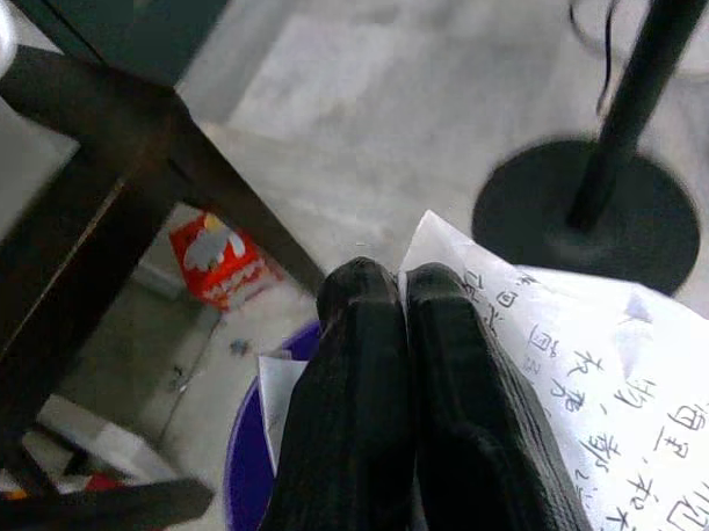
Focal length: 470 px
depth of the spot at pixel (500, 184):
68.8 centimeters
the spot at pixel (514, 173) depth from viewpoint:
68.8 centimeters
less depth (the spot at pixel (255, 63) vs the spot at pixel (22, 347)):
The spot at pixel (22, 347)
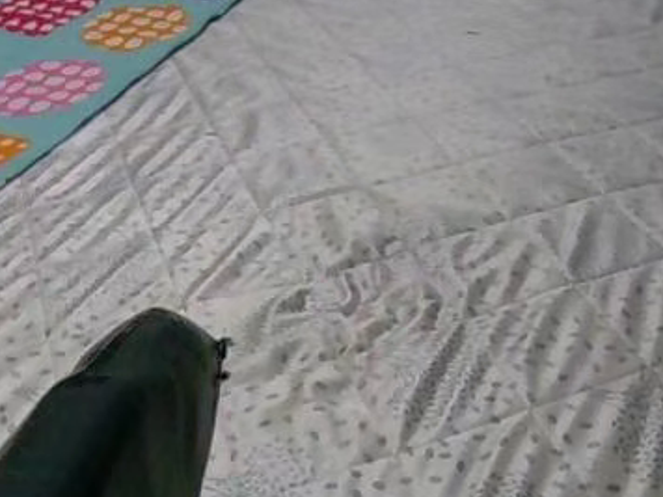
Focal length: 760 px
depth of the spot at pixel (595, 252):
59.2 centimeters
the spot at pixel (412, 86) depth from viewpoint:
82.5 centimeters
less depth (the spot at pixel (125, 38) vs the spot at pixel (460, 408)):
The spot at pixel (460, 408)
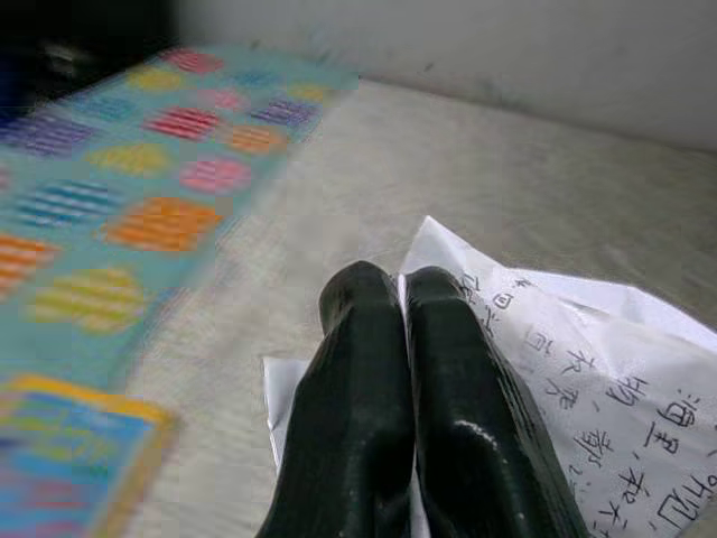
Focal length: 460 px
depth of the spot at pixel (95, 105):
93.4 centimeters
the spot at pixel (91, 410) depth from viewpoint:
43.0 centimeters
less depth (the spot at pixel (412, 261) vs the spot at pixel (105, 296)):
The spot at pixel (412, 261)
